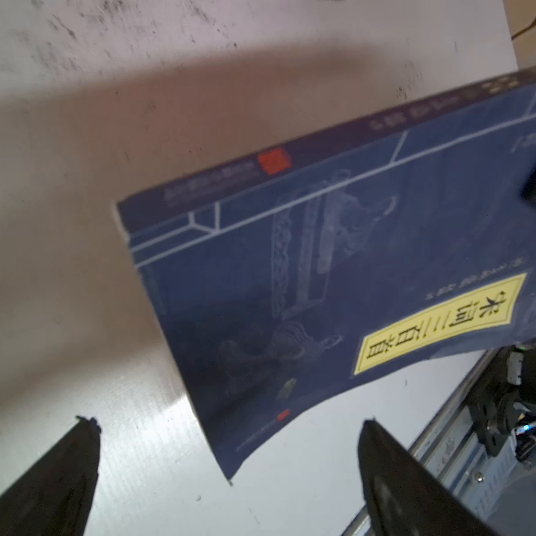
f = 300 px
Operator: How far should the end effector advance along its axis to be level with the yellow label near (479,309), in meters?
Robot: 0.066 m.
Operator: What's the sideways correction so the jaws line up with the yellow label near (479,309), in meters?
Robot: Right 0.129 m.
